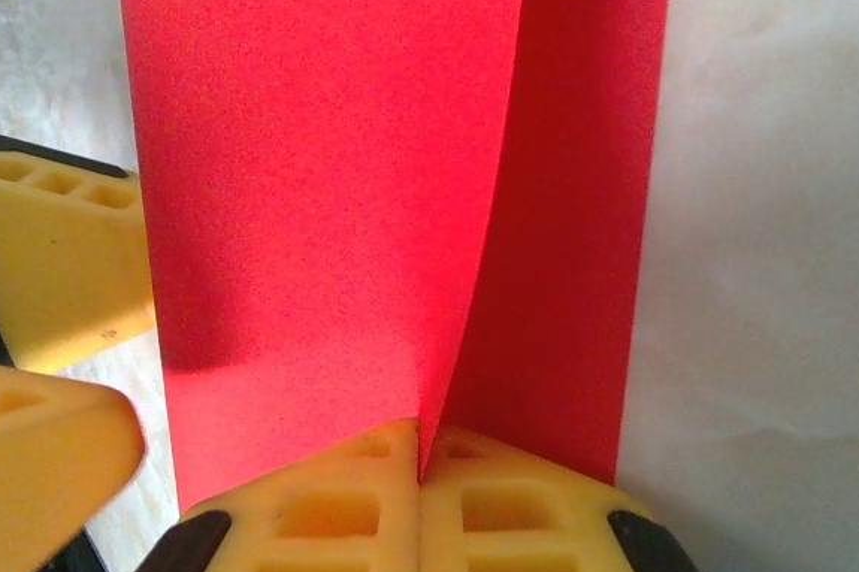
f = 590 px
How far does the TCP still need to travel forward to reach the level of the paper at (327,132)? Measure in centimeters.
2.2
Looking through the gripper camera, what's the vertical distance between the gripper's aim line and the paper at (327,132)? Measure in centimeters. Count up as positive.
4.6
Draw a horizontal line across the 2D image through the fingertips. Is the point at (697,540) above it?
no
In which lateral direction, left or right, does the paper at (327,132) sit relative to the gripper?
left
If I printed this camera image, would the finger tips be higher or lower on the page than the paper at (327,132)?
lower
